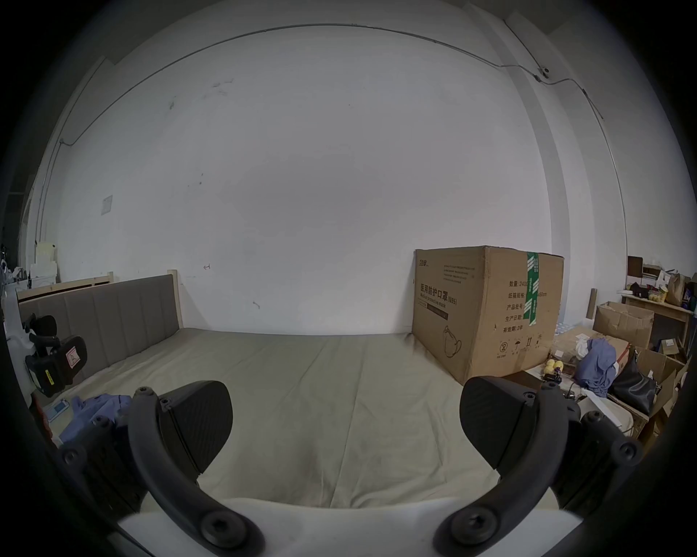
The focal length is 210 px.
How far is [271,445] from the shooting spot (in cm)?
36.5

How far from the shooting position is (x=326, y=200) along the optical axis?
1.087 m

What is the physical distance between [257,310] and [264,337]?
166 mm

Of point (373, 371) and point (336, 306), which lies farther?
point (336, 306)

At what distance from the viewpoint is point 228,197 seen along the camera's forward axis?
3.410 feet

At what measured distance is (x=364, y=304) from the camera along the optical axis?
3.832 ft

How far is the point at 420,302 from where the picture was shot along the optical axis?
108.0 centimetres

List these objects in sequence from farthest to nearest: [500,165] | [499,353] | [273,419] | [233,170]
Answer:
[500,165]
[233,170]
[499,353]
[273,419]

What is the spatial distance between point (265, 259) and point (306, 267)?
0.238 metres

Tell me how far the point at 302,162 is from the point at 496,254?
1.070 m

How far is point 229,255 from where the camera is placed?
108.0 cm

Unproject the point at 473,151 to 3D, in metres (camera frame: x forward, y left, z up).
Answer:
(1.088, -0.874, 0.898)

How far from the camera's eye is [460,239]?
45.78 inches

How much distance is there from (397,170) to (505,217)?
85.8cm

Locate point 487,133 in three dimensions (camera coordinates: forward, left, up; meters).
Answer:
(1.071, -1.057, 1.105)

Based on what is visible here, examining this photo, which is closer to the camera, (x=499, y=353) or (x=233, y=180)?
(x=499, y=353)

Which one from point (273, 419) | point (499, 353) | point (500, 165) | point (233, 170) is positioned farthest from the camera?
point (500, 165)

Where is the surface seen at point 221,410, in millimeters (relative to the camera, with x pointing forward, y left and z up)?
(68, 57, -59)

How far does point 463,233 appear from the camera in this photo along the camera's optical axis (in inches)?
45.63

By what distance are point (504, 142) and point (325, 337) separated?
77.21 inches

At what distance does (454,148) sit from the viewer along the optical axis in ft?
3.555

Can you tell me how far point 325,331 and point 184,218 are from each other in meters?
1.171

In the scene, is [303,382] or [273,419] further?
[303,382]
